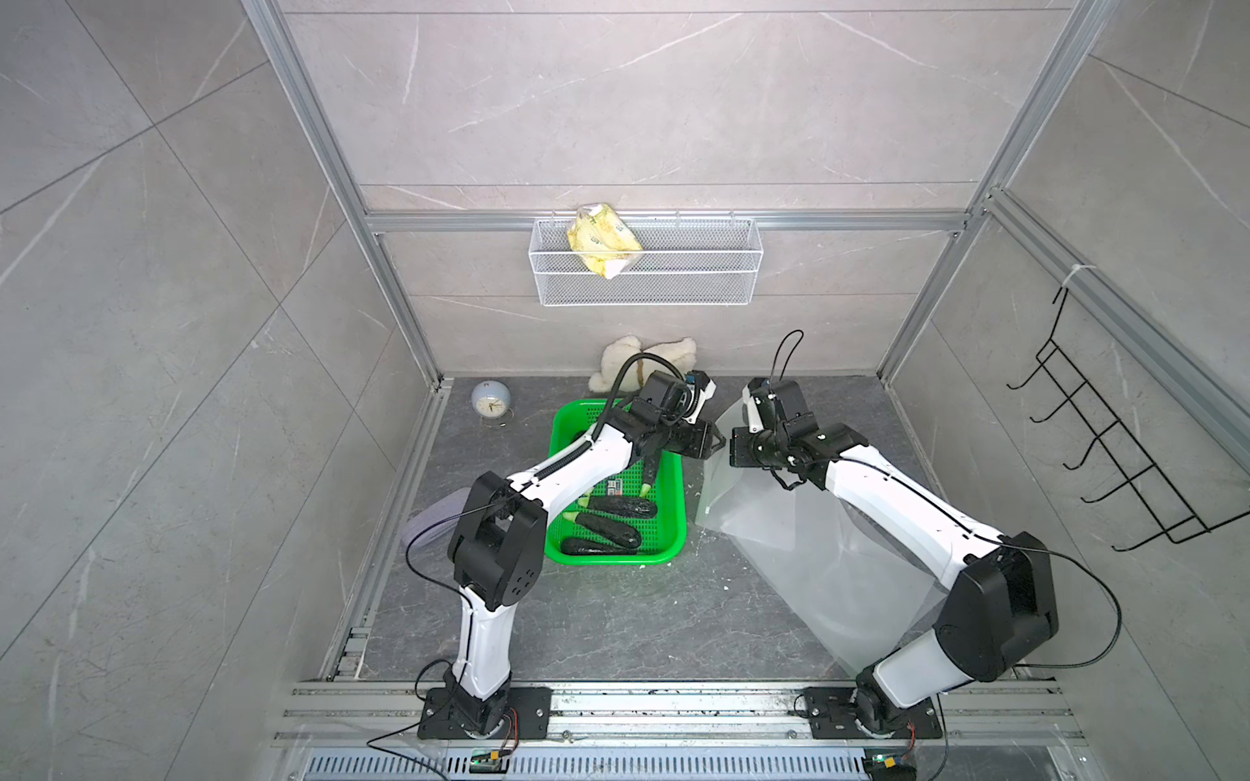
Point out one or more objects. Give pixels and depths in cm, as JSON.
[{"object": "yellow snack packet", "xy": [597, 232], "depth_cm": 88.0}, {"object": "aluminium mounting rail", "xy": [323, 716], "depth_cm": 76.3}, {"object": "dark eggplant bottom", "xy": [576, 545], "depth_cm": 89.1}, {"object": "black wire hook rack", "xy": [1138, 472], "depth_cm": 64.6}]
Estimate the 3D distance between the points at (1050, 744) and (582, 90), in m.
1.27
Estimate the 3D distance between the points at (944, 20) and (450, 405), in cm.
117.6
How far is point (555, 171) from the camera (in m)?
0.88
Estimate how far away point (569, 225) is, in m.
0.88
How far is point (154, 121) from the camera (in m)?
0.55
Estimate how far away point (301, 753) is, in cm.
72.7
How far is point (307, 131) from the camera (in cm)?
79.7
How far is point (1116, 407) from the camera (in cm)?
68.5
